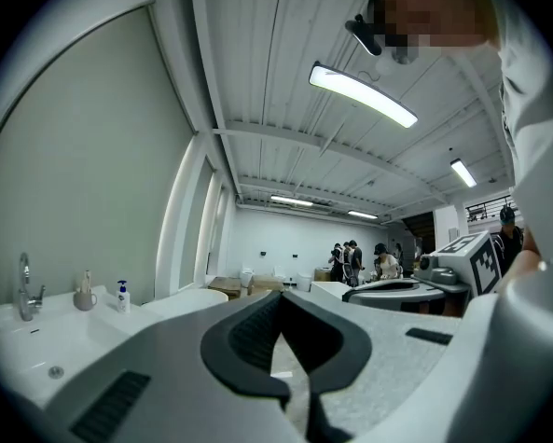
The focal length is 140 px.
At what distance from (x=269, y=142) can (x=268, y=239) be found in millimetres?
3106

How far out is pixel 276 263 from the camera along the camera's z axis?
14.729ft

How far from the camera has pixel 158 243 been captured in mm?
1252

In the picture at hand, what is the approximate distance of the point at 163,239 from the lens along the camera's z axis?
1310 mm

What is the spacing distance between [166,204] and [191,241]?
0.930 meters

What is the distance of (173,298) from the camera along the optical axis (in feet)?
3.893

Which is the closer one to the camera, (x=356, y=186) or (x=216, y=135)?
(x=216, y=135)

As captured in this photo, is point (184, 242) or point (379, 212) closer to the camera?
point (184, 242)

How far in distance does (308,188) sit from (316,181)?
39.6cm

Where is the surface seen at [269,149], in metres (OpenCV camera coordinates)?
(-0.121, -1.301, 2.362)

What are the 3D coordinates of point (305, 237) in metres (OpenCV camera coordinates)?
(0.988, 0.543, 4.688)

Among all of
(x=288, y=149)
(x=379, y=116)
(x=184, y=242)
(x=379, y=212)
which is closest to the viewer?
(x=379, y=116)

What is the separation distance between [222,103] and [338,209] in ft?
13.303

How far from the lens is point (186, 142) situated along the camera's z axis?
1.450 metres

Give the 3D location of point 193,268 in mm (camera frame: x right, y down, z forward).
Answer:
(-1496, 836, 2233)

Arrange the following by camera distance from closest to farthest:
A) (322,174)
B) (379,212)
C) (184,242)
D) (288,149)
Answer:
(184,242)
(288,149)
(322,174)
(379,212)

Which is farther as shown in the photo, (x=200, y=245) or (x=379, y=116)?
(x=200, y=245)

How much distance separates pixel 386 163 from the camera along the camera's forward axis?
1985 millimetres

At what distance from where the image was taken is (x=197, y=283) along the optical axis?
225.4 cm

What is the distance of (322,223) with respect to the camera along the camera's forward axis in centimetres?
478.2

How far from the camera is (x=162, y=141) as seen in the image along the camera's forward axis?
1011mm

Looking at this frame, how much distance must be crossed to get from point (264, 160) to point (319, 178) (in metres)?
1.315

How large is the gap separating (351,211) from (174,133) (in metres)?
4.490
